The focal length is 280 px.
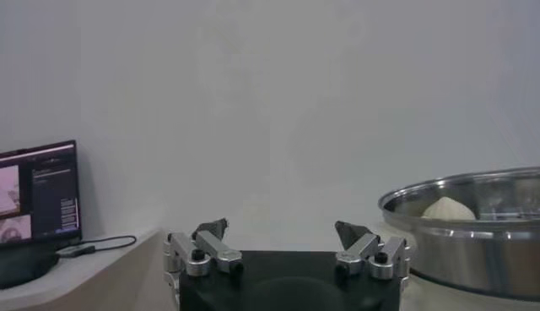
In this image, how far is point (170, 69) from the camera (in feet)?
2.321

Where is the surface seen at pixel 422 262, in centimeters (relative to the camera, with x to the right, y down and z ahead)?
(17.4, 12.1, 31.7)

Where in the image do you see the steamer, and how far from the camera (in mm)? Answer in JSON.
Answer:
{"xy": [472, 237], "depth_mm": 269}

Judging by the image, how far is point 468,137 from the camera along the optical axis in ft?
2.209

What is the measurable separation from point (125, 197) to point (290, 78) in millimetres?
523

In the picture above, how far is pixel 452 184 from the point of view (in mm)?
478

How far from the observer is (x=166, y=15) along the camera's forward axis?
2.318 feet

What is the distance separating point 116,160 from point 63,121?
6.96 inches

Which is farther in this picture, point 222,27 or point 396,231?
point 222,27

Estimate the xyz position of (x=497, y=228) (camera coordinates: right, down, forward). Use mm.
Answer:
(212, 67, 257)

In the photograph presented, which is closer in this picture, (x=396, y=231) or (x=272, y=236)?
(x=396, y=231)

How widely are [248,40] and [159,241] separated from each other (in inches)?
22.06

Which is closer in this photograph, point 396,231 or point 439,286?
point 439,286

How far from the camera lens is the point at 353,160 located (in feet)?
2.250

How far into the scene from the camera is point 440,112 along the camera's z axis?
672 millimetres

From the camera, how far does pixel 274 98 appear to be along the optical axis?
0.693 meters

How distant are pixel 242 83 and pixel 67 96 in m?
0.466

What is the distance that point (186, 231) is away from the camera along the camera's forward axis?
2.331ft
